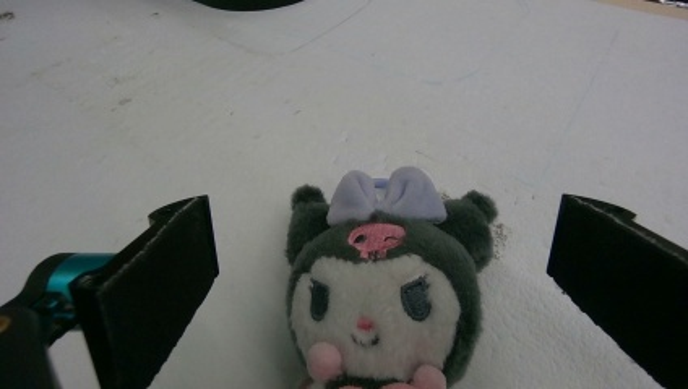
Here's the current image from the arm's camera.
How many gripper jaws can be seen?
Two jaws
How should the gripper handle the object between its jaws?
Close gently around the sides of the head, since it is soft and will squash, and avoid pulling on the bow.
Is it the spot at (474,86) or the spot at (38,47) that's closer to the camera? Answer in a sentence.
Weighing the spot at (474,86) against the spot at (38,47) for camera distance, the nearer is the spot at (474,86).
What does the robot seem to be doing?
Reaching to grasp a soft toy
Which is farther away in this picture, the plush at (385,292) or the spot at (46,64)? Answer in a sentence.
In this photo, of the plush at (385,292) and the spot at (46,64), the more distant one is the spot at (46,64).
